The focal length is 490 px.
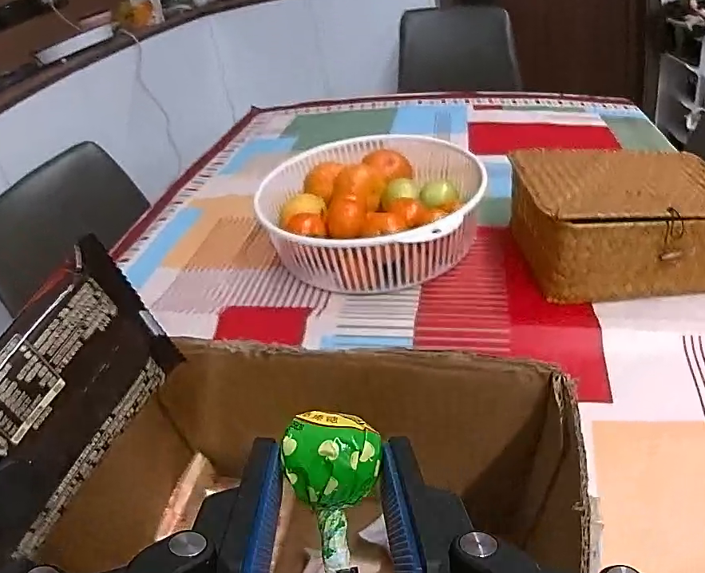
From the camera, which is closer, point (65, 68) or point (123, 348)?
point (123, 348)

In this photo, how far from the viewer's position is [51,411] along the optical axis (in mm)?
125

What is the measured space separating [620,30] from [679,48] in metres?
0.38

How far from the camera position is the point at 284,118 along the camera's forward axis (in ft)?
3.31

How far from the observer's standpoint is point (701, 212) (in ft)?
1.23

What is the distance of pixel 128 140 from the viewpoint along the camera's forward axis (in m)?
1.34

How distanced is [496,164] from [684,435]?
19.28 inches

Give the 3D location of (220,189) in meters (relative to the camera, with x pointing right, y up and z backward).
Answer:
(-0.209, 0.157, -0.758)

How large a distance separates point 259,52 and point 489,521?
6.274 ft

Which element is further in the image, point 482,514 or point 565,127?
point 565,127

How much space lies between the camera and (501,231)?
1.816 ft

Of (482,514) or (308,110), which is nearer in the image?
(482,514)

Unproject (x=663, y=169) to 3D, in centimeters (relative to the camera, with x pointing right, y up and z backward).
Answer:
(34.0, 13.3, -45.2)

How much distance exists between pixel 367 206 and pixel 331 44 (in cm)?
146.5

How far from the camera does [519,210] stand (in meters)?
0.50

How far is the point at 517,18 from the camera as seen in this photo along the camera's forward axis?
6.291ft

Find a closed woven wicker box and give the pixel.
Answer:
[631,225]

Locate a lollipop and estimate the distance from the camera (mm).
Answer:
(332, 460), 105 mm

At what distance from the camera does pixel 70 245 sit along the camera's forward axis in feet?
2.65

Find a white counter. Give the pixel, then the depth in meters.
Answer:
(196, 41), 1.648 meters
